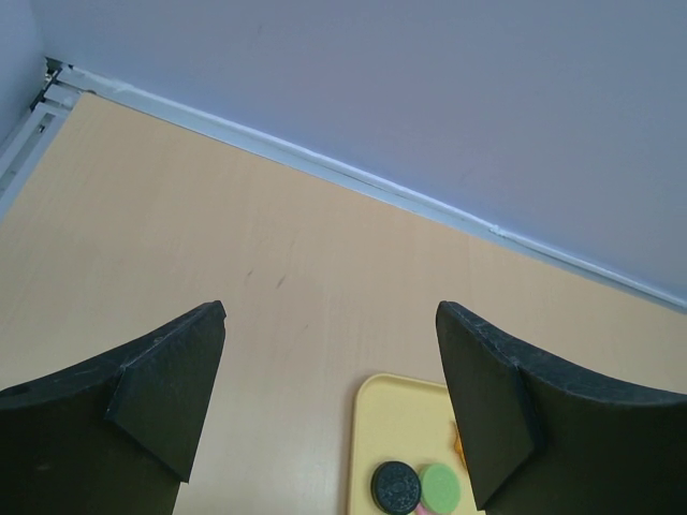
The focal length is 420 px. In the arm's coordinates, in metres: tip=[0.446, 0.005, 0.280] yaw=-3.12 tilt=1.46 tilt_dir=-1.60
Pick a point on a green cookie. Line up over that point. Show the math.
Green cookie: at (442, 487)
Spot straight below the gripper: (213, 433)
Error right in the picture ~ 0.218 m
Error up in the picture ~ -0.037 m
Picture right, in the arm's axes = (cos(yaw), sin(yaw)) = (cos(-3.12), sin(-3.12)) = (-1.000, -0.022)
Picture up, in the arm's axes = (-sin(yaw), cos(yaw)) = (0.022, -1.000)
Move = error right * picture right + error up * picture up = 0.218 * (-1.000, -0.022) + (-0.037) * (0.022, -1.000) = (-0.219, 0.032) m
New position = tip + move = (0.446, 0.005) + (-0.219, 0.032) = (0.227, 0.037) m
Length of the move = sqrt((-0.219)**2 + 0.032**2) = 0.221 m
Lined up to begin with (within 0.02 m)? 0.221 >= 0.02, so no
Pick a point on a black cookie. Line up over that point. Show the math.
Black cookie: at (395, 485)
Spot straight below the gripper: (213, 433)
Error right in the picture ~ 0.166 m
Error up in the picture ~ -0.036 m
Picture right, in the arm's axes = (cos(yaw), sin(yaw)) = (cos(-3.12), sin(-3.12)) = (-1.000, -0.022)
Picture up, in the arm's axes = (-sin(yaw), cos(yaw)) = (0.022, -1.000)
Move = error right * picture right + error up * picture up = 0.166 * (-1.000, -0.022) + (-0.036) * (0.022, -1.000) = (-0.167, 0.032) m
New position = tip + move = (0.446, 0.005) + (-0.167, 0.032) = (0.279, 0.037) m
Length of the move = sqrt((-0.167)**2 + 0.032**2) = 0.170 m
Lined up to begin with (within 0.02 m)? 0.170 >= 0.02, so no
